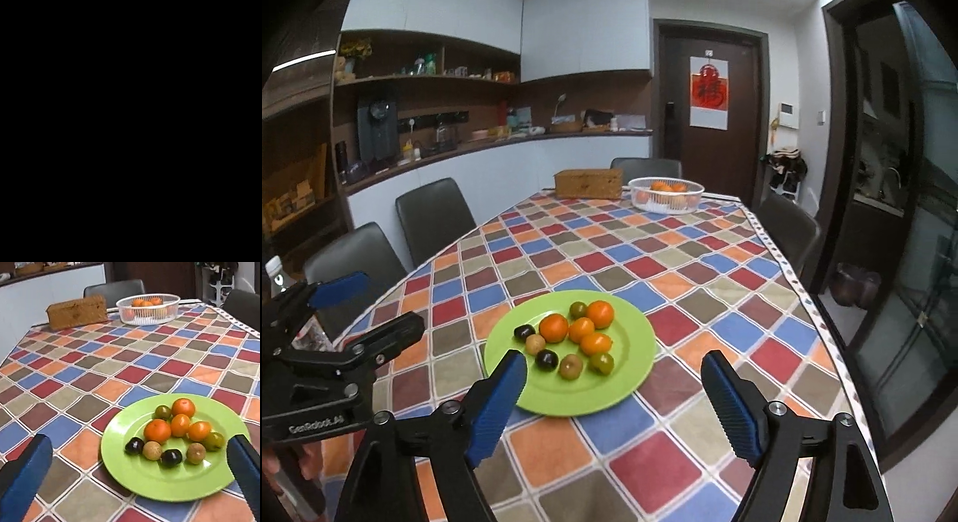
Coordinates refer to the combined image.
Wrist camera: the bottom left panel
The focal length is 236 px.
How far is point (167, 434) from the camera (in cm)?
33.8
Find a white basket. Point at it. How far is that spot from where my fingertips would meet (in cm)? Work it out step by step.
Where the fingertips would meet: pixel (139, 433), depth: about 13.1 cm
White basket: pixel (148, 309), depth: about 83.5 cm
Ahead = object depth - fingertip depth = 83.5 - 13.1 = 70.4 cm
Right of the fingertips: about 3.2 cm
Down from the fingertips: about -26.3 cm
Distance = sqrt(ahead^2 + right^2 + down^2) = sqrt(70.4^2 + 3.2^2 + (-26.3)^2) = 75.2 cm
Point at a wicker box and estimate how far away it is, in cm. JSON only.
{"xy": [76, 311], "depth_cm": 94.9}
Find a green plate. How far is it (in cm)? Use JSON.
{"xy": [142, 479], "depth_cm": 28.4}
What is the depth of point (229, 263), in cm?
195.3
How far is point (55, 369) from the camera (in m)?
0.633
